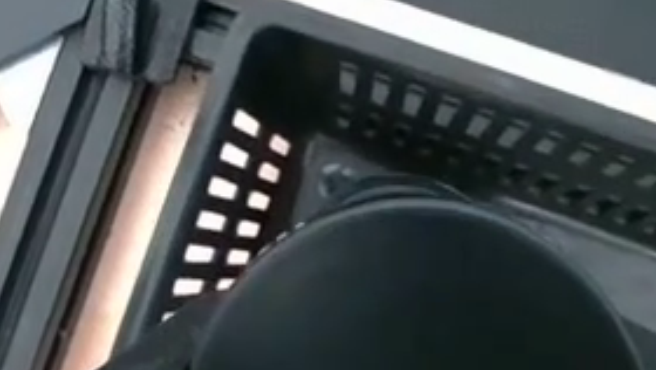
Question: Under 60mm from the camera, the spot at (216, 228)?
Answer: nope

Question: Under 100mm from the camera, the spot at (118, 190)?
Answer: nope

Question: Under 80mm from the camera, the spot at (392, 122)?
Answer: nope

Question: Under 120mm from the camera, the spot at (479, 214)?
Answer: yep

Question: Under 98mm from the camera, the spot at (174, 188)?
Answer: nope

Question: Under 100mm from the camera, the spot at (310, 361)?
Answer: yep

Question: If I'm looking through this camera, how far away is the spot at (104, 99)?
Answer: 174mm

